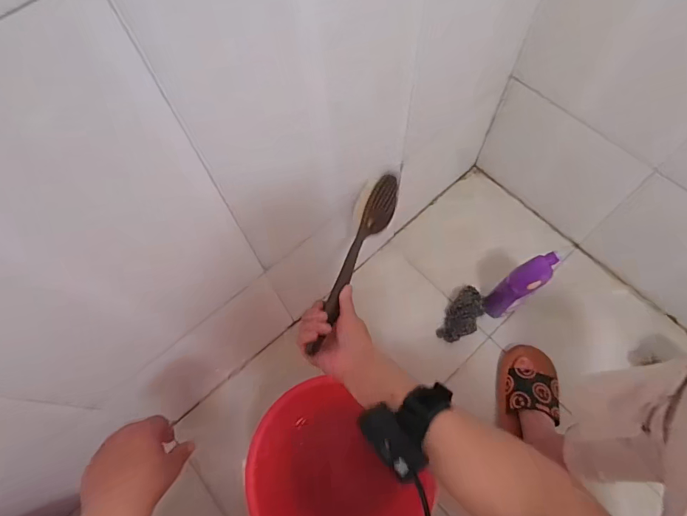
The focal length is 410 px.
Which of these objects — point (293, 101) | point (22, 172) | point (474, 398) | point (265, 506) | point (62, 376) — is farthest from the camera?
point (474, 398)

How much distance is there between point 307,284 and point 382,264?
22.2 cm

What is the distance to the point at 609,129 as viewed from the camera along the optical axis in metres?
0.714

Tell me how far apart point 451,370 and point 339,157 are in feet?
1.640

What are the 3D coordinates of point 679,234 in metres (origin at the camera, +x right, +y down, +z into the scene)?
(0.579, -0.040, 0.714)

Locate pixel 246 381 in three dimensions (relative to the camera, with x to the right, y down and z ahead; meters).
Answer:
(-0.189, 0.241, 0.806)

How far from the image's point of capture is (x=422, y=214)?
3.232 ft

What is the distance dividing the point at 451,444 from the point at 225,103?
0.378m

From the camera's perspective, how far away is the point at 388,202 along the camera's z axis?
688 millimetres

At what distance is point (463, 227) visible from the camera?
965mm

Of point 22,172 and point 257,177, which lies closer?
point 22,172

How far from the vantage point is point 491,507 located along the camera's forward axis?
0.355 m

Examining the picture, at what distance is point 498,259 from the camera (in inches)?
36.32

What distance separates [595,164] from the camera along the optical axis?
30.39 inches

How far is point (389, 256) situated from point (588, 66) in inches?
19.95

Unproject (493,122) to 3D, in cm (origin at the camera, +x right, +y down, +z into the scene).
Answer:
(32.4, -29.2, 89.3)

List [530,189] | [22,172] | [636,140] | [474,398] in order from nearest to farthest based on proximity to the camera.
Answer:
1. [22,172]
2. [636,140]
3. [474,398]
4. [530,189]

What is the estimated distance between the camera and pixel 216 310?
64.5cm

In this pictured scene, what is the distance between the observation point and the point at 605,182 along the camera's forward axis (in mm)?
781

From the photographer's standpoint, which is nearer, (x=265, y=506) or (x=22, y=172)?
(x=22, y=172)

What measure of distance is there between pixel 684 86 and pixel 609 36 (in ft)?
0.422

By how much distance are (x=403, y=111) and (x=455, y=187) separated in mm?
456
